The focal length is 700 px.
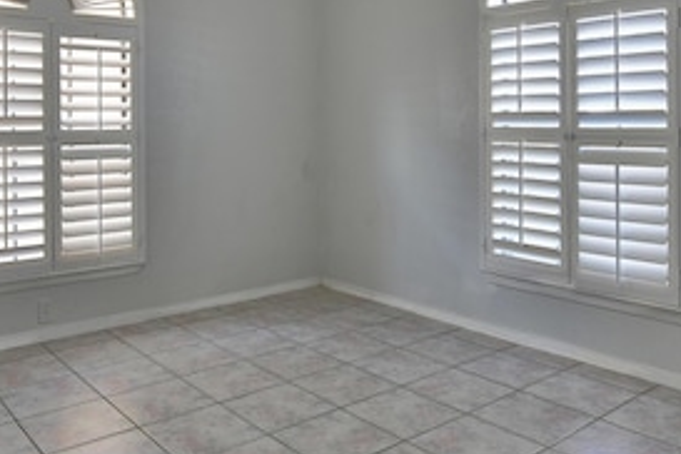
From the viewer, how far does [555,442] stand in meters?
2.62

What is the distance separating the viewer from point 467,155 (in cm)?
378

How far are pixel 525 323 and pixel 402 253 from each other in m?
0.86

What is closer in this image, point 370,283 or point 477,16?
point 477,16

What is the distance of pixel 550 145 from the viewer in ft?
10.8

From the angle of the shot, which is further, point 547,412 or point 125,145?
point 125,145

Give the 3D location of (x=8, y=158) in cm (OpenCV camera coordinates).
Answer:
(-161, -34, 325)

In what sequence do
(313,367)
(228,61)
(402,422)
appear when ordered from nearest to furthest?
(402,422) < (313,367) < (228,61)

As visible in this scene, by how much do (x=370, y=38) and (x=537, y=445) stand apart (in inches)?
101

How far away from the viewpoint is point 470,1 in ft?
11.9

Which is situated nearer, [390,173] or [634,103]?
[634,103]

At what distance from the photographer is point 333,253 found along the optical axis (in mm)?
4719

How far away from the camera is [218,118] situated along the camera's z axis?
413 cm

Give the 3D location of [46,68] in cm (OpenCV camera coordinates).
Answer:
(-148, -80, 332)

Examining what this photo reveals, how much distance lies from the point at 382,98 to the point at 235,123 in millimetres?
919

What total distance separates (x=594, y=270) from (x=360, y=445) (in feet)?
4.53

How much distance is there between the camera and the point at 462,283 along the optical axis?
390 cm

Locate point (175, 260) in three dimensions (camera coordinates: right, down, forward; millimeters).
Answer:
(-965, 173, 4054)

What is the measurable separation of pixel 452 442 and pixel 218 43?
261 cm

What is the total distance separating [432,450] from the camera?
2548mm

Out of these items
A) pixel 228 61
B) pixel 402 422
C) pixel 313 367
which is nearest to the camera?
pixel 402 422

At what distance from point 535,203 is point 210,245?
1895mm

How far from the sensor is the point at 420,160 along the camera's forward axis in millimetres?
4040
